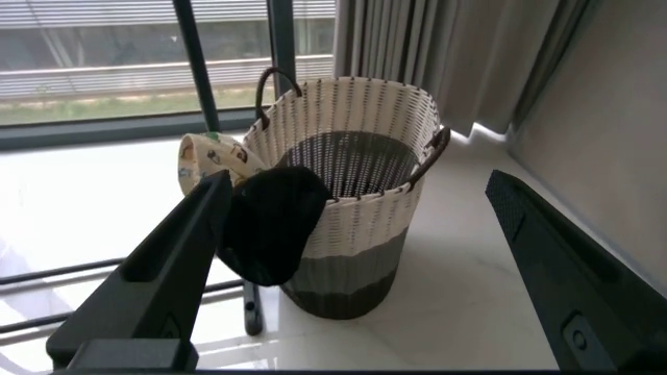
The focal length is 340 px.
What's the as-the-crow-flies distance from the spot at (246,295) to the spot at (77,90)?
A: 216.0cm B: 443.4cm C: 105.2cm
C
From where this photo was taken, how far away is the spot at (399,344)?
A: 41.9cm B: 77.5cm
B
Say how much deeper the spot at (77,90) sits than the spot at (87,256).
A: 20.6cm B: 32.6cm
B
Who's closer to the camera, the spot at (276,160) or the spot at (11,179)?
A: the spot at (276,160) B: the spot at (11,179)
A
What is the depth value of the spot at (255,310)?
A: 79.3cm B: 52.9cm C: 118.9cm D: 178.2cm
A
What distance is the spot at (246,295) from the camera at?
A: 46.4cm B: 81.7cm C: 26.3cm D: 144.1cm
B
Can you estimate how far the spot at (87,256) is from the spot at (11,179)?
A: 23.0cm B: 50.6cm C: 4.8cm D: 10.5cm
B
